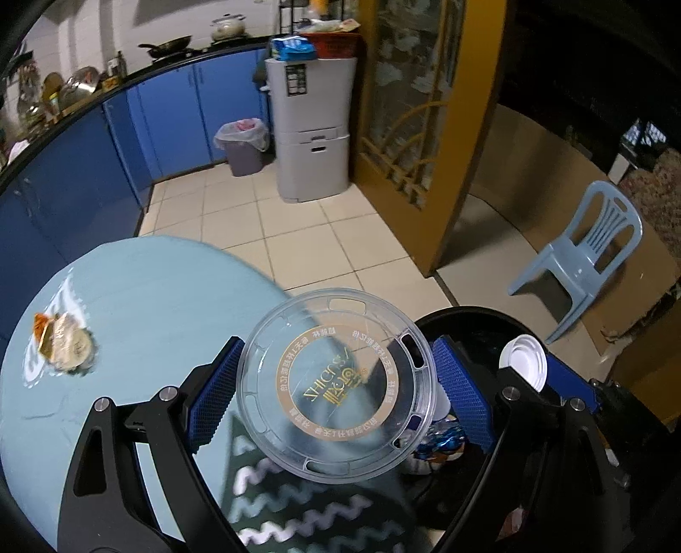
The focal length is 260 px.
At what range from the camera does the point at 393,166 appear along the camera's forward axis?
3.175ft

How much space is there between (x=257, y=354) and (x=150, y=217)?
1566 mm

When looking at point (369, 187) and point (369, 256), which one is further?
point (369, 187)

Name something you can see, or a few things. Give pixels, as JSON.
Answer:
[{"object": "crumpled wrapper", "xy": [63, 340]}, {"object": "wide clear cup", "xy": [336, 395]}]

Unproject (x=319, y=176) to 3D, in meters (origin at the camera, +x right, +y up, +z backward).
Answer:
(-0.097, 0.461, -1.192)

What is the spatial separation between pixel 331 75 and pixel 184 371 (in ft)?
3.521

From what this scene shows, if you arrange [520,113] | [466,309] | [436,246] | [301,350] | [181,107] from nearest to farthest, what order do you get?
1. [301,350]
2. [466,309]
3. [436,246]
4. [520,113]
5. [181,107]

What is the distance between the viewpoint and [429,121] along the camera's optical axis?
26.81 inches

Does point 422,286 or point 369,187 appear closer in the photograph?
point 422,286

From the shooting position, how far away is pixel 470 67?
0.437 meters

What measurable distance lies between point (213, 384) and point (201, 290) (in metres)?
0.158

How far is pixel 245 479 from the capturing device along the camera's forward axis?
4.79 inches

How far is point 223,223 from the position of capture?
115.8cm

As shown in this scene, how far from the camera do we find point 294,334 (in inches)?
4.64

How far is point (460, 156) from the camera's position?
61.6 centimetres

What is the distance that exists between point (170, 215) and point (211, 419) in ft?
4.856

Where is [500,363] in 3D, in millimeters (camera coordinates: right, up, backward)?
(96, -53, -129)

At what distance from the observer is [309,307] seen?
12.3cm
